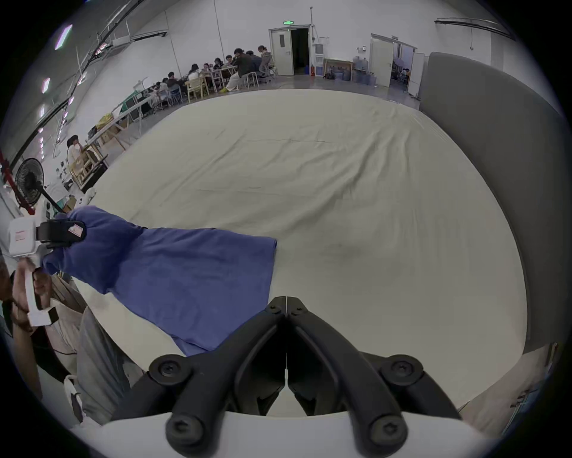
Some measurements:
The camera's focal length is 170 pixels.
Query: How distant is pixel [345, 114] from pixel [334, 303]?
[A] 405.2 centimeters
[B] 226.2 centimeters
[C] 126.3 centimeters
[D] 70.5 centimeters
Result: [D]
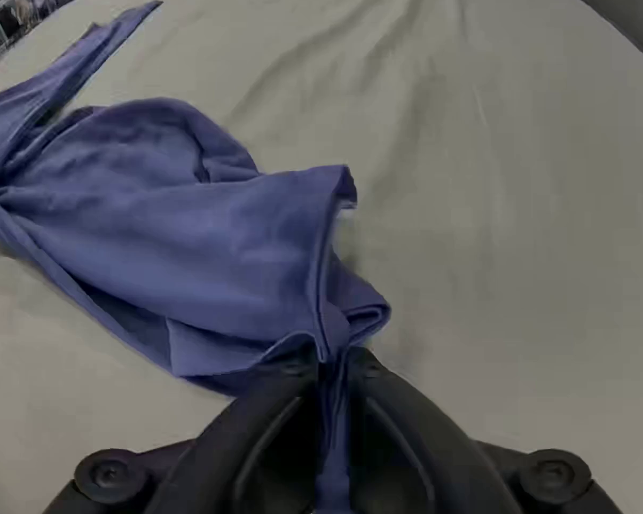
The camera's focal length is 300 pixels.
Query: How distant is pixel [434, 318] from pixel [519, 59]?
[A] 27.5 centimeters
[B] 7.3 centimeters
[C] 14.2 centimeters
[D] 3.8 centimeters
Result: [A]
